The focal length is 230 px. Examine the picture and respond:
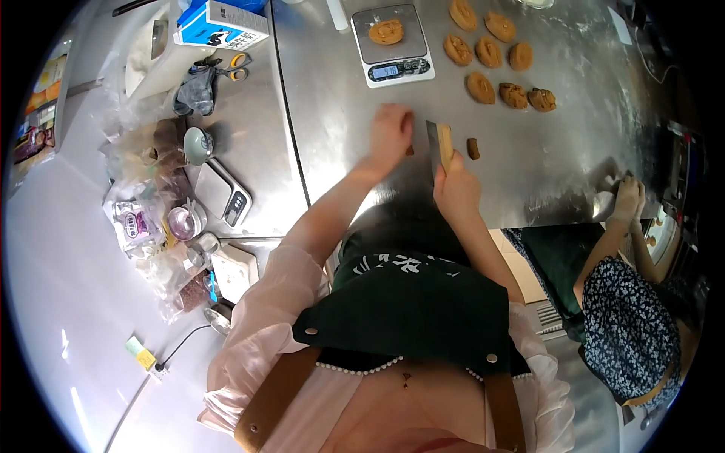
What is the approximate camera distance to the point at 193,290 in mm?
727

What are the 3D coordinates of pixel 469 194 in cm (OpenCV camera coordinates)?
(17.1, -5.3, 33.4)

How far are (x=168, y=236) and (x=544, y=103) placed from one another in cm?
107.8

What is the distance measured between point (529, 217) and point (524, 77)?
327mm

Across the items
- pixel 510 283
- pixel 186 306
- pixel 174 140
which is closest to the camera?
pixel 510 283

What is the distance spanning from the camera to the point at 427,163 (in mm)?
471

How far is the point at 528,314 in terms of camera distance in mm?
1316

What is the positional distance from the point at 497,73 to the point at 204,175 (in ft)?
2.621

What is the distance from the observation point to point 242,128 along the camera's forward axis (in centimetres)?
49.4

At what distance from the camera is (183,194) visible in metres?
0.601

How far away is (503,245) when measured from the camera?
1312mm

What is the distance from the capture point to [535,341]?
0.225 metres

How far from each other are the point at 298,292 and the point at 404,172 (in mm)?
351

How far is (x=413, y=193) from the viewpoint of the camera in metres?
0.506

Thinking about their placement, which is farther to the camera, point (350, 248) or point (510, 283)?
point (350, 248)

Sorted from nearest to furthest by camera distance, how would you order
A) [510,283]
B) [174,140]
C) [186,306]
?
[510,283] < [174,140] < [186,306]

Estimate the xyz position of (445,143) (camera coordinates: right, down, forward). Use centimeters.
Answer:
(13.4, -13.4, 33.1)

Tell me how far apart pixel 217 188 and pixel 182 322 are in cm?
76.5

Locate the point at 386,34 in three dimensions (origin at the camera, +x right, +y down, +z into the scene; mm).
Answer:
(44, -331, 289)

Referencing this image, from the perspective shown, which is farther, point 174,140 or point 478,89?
point 174,140

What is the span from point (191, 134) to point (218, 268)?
0.430m

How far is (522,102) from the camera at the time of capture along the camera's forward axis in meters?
0.315

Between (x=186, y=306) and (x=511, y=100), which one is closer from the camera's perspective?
(x=511, y=100)
